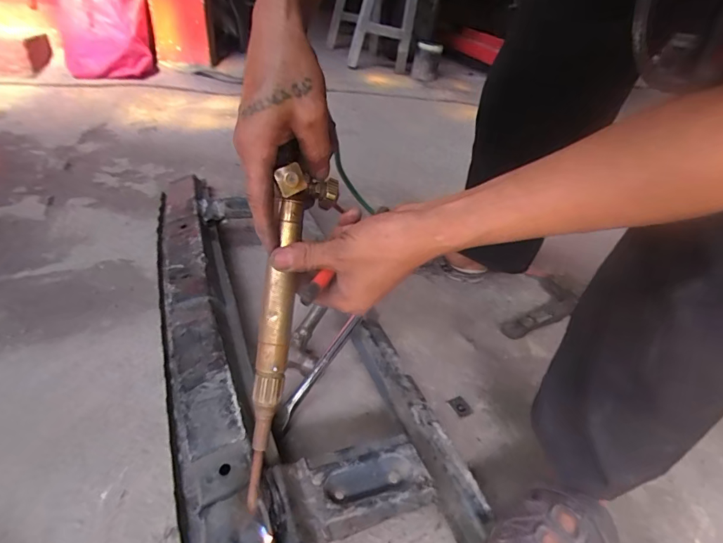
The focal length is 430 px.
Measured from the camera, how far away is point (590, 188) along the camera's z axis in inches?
10.86

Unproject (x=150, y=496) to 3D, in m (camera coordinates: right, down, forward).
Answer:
(-0.272, 0.291, 0.550)

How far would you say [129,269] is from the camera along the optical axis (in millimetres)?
922

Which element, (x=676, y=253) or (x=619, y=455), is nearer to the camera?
(x=676, y=253)

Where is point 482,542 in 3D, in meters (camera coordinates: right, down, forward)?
(0.136, 0.305, 0.480)

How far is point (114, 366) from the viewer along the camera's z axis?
28.36 inches

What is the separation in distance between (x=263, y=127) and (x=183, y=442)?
0.44 metres

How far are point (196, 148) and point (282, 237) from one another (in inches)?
52.96

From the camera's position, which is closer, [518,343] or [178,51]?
[518,343]

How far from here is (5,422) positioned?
616 millimetres

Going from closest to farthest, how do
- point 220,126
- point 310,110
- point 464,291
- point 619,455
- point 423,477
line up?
1. point 310,110
2. point 619,455
3. point 423,477
4. point 464,291
5. point 220,126

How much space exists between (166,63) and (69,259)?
5.124 ft

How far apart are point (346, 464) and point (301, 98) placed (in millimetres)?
406

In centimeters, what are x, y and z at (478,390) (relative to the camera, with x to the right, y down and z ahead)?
(20.8, 21.2, 76.0)

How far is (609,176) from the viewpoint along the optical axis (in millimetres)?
271

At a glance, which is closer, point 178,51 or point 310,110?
point 310,110

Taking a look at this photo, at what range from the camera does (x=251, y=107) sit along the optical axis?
310 millimetres

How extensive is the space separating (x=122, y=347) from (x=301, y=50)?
64.6 cm

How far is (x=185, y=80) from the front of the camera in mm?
2046

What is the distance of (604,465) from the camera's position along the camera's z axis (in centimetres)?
46.3

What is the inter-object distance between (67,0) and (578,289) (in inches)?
96.99

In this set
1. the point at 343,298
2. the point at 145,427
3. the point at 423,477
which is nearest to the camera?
the point at 343,298

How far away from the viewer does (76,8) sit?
1920 millimetres
